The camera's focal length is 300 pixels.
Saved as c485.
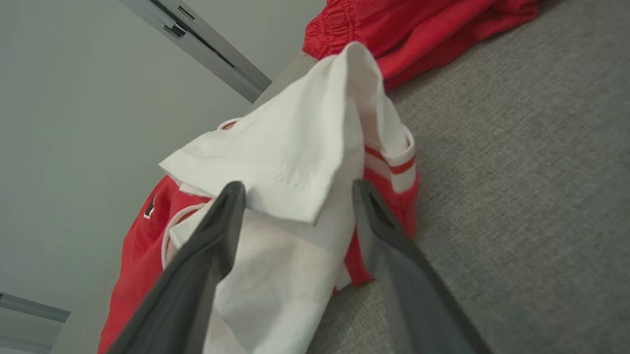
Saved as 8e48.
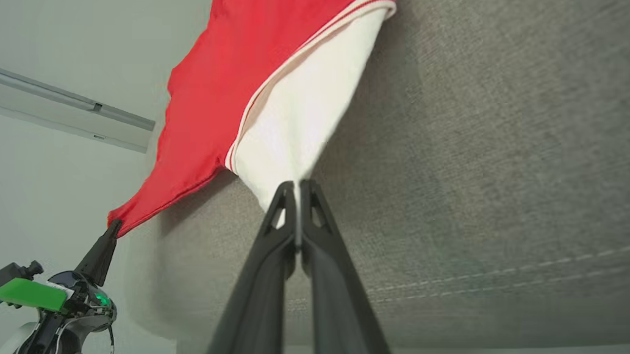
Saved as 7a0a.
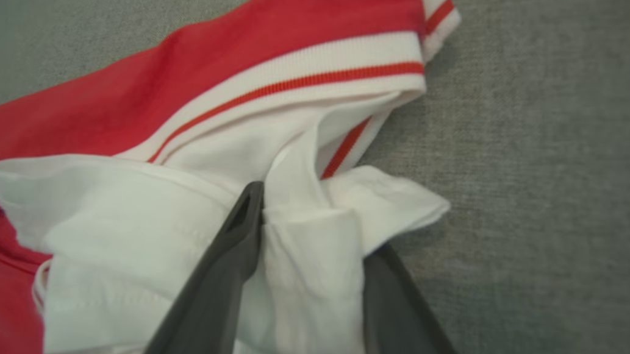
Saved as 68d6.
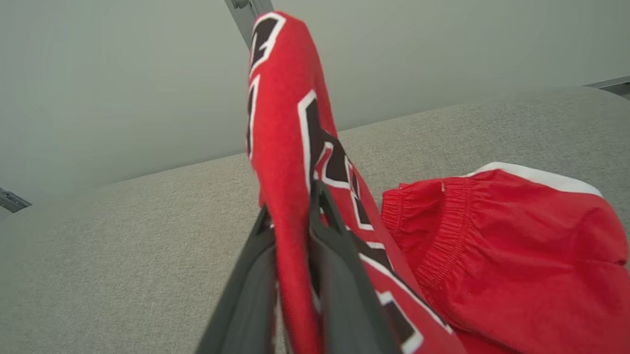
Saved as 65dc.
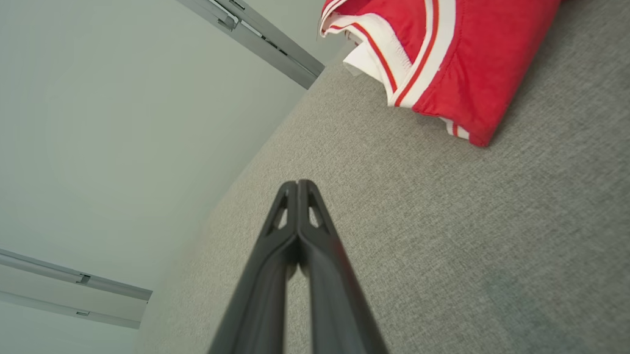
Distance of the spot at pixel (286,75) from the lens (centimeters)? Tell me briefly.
63.7cm or so.
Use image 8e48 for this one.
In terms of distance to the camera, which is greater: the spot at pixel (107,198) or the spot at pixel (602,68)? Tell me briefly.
I think the spot at pixel (107,198).
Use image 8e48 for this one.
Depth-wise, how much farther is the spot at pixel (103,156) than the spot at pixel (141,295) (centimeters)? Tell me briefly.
I'd say 38.9cm.
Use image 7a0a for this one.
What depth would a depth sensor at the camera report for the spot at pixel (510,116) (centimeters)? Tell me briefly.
Approximately 8.6cm.
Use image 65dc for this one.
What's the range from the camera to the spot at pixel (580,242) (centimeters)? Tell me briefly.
Around 12.1cm.
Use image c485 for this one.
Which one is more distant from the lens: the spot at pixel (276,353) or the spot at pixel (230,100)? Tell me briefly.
It's the spot at pixel (230,100).
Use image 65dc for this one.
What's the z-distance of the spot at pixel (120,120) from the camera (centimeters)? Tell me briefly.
60.6cm, roughly.
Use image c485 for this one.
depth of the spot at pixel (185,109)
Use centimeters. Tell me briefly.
It's about 59.8cm away.
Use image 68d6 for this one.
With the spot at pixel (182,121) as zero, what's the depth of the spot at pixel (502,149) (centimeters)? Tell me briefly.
-30.6cm, approximately.
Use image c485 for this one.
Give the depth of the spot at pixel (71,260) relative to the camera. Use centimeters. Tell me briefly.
About 70.7cm from the camera.
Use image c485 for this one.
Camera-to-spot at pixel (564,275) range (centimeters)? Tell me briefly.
I'd estimate 10.0cm.
